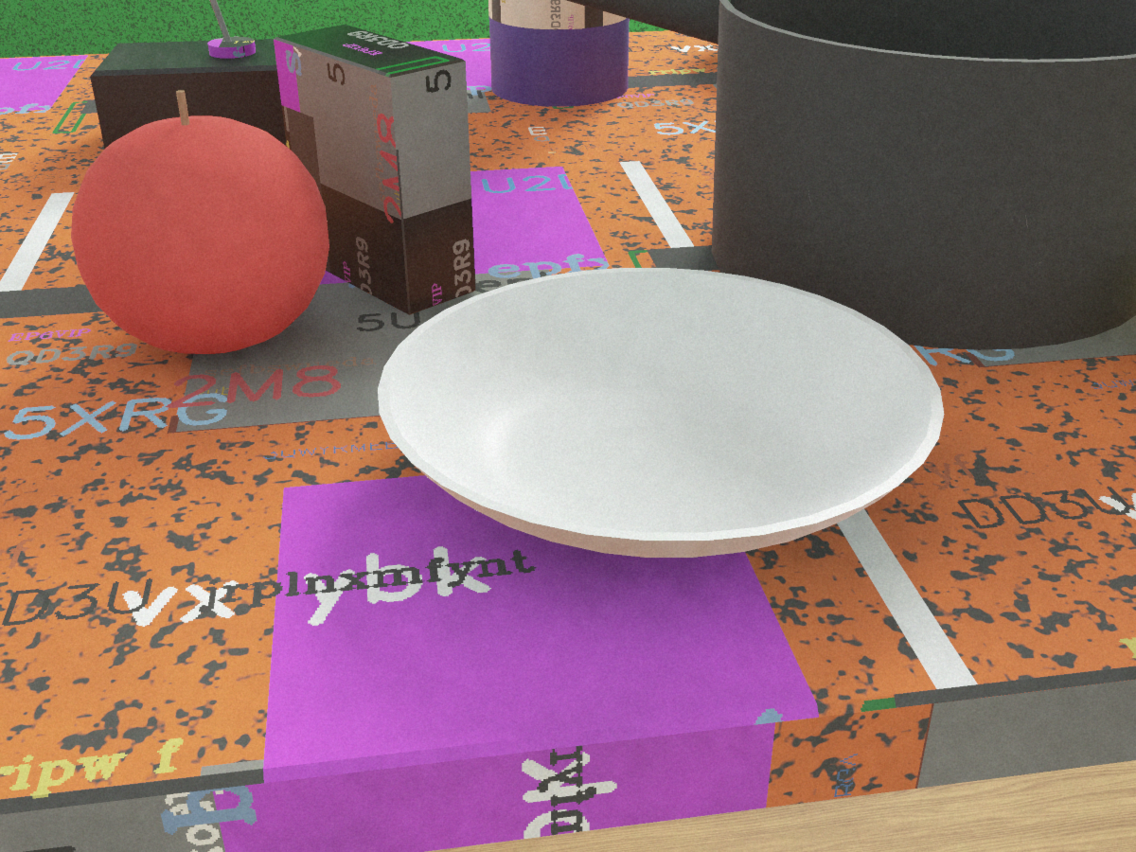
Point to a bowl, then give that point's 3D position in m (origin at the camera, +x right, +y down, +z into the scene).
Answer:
[660, 410], at (0.027, -0.005, 0.365)

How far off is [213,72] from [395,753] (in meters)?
0.408

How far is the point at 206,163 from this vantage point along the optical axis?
1.197ft

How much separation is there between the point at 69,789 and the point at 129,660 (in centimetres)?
3.8

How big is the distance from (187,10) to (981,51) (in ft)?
10.846

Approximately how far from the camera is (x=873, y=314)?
410mm

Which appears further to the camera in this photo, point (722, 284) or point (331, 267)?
point (331, 267)

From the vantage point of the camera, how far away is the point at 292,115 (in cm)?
44.2

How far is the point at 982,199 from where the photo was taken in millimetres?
380

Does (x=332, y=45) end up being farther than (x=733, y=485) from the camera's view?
Yes

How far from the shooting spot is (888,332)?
356mm

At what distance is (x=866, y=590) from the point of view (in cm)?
29.8

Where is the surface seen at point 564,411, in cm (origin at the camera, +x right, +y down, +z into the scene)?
(-0.1, -0.4, 36.5)

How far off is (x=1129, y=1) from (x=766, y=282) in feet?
0.668

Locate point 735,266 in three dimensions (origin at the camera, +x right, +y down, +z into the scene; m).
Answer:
(0.061, -0.058, 0.450)

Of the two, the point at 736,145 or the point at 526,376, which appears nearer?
the point at 526,376

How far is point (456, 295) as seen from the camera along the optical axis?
44.3cm

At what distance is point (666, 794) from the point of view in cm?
26.8
